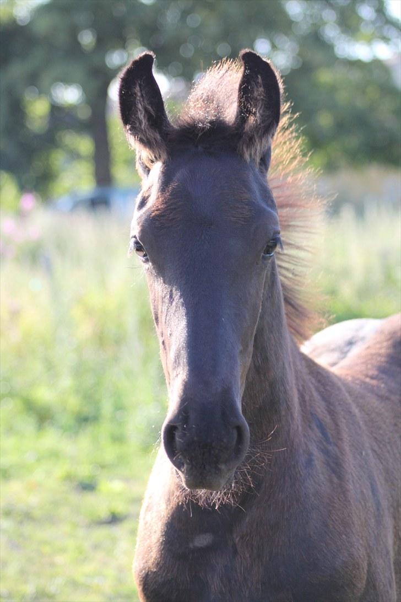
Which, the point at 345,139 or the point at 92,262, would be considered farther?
the point at 345,139

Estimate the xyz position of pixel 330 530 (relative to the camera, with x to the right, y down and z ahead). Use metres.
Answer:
(0.47, 0.82, 5.02)

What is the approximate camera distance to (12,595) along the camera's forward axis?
29.9ft

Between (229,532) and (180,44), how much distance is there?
41602 millimetres

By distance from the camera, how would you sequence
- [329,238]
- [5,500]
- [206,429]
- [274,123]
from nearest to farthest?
[206,429]
[274,123]
[5,500]
[329,238]

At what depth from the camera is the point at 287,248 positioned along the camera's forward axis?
22.0 feet

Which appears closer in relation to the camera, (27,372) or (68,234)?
(27,372)

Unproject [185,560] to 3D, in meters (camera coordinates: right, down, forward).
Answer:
(-0.05, 0.94, 5.08)

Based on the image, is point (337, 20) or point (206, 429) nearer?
point (206, 429)

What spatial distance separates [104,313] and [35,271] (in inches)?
107

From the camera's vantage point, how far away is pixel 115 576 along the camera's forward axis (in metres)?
9.62

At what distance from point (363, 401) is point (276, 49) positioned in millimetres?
41541

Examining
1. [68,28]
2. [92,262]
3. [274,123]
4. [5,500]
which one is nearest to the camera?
[274,123]

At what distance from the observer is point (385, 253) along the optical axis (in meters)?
23.1

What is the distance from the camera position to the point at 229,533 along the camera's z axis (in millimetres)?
5082

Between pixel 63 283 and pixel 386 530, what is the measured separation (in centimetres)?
1226

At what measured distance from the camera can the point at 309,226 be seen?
6922mm

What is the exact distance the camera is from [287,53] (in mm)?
48031

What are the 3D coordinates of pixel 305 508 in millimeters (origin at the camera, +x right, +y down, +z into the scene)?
(380, 748, 5055)

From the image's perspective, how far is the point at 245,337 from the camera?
467 cm

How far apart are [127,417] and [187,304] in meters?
10.2

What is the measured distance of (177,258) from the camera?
458 centimetres

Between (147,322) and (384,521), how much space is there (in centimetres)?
1168
